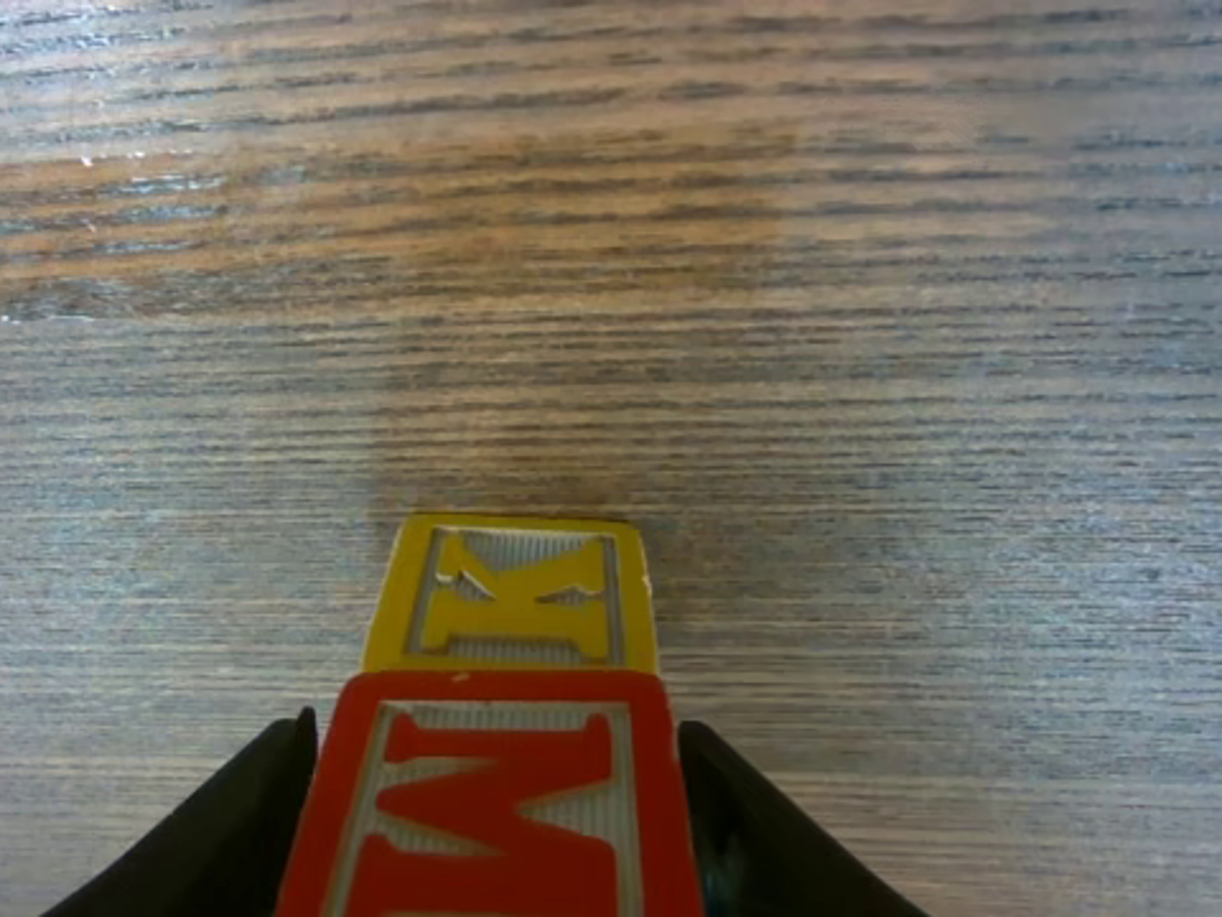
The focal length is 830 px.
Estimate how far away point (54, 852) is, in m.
0.150
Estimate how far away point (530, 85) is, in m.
0.080
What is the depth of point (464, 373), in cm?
9.6
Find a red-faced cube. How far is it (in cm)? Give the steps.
Location: (495, 803)
Edge pixels: (311, 793), (683, 793)
Apparent span = 683 - 311 = 372 px
Physical span ≈ 3.0 cm
Distance = focal length · physical span / apparent span = 830 · 3.0 / 372 = 6.7 cm
